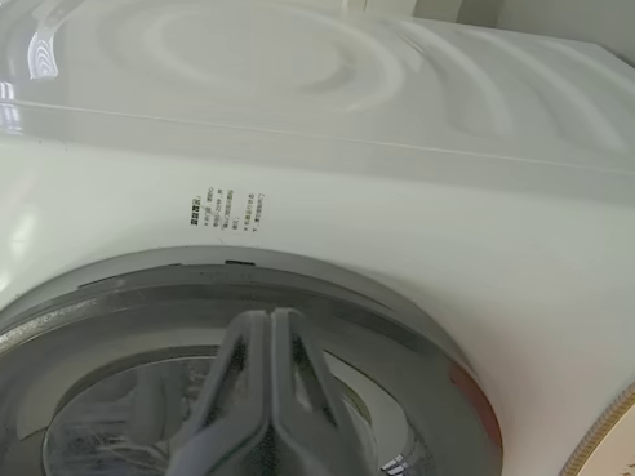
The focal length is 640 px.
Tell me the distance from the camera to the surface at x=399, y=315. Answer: 43.6 cm
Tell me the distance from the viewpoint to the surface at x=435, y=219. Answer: 43.8 cm
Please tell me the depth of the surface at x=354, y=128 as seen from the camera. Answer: 48.0 cm
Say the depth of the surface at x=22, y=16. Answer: 57.1 cm
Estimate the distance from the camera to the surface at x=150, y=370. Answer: 48.1 cm
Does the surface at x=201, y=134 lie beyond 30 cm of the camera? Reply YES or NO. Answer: YES
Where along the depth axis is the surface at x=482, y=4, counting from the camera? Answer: 115.5 cm
